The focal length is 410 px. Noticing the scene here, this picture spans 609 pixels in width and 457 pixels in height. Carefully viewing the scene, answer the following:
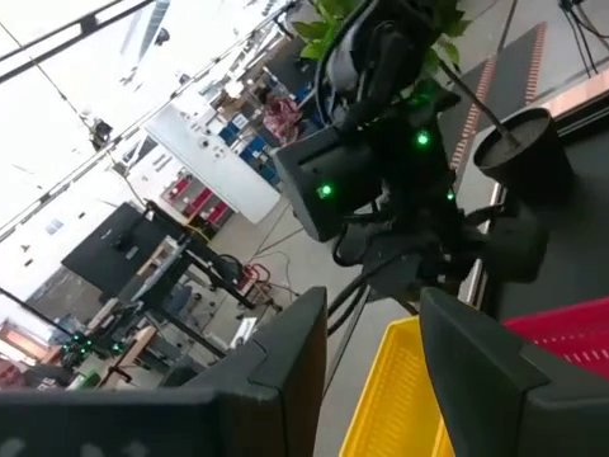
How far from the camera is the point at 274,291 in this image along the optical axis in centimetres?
390.6

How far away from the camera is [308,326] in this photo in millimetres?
80

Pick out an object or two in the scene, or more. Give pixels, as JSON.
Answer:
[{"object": "yellow basket", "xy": [404, 394]}]

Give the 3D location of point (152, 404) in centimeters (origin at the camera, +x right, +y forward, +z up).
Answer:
(-1.3, 3.6, -1.5)

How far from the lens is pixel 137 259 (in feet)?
10.682

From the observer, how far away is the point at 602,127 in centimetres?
56.3

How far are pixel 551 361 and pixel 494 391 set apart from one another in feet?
0.034

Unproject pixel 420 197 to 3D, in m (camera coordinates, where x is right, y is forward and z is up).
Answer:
(0.092, 0.319, 0.025)

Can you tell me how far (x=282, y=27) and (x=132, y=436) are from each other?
5.635 metres

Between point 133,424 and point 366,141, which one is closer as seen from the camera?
point 133,424

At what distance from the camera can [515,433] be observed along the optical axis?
5.7 centimetres

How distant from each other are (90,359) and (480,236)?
3.111m

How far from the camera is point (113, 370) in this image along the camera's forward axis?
245.8 cm

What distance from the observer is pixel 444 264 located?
1.053ft

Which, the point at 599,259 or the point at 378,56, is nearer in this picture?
the point at 378,56

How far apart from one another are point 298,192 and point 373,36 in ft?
0.378

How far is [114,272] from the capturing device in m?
3.134

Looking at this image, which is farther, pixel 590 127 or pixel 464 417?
pixel 590 127
